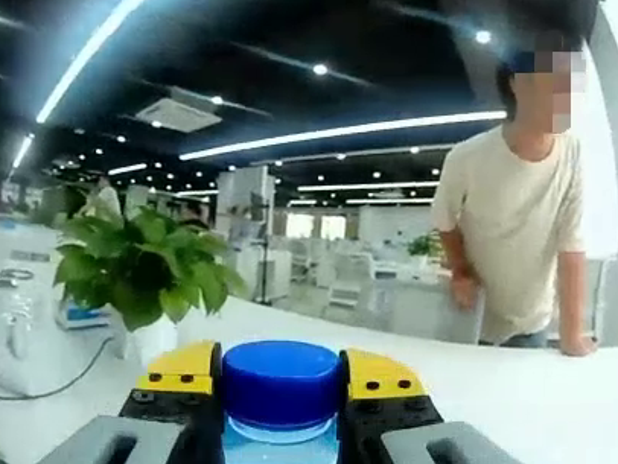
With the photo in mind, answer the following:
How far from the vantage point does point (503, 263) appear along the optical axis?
837 millimetres

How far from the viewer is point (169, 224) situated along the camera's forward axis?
542 mm

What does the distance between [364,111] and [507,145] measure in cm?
330.0

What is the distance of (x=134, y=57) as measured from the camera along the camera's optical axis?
2719mm

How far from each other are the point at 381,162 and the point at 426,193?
3.151ft

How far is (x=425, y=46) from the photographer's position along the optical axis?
2564 millimetres

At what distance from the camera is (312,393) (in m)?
0.08

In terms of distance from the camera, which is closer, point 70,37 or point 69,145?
point 70,37

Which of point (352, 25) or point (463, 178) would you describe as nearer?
point (463, 178)

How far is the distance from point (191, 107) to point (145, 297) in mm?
3786

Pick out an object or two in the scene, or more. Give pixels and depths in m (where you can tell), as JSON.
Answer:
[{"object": "potted plant", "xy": [140, 273], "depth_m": 0.484}, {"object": "cable", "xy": [28, 397]}]

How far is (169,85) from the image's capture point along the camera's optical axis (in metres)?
3.29

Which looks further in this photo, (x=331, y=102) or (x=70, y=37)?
(x=331, y=102)

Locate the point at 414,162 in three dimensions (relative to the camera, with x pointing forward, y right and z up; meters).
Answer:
(5.193, 1.815, 1.147)

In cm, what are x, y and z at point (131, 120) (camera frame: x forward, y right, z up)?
(404.0, -262.0, 159.2)

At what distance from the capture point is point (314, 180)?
5530mm

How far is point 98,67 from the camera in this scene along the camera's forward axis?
2.80 meters

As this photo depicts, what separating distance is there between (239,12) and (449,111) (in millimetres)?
2778
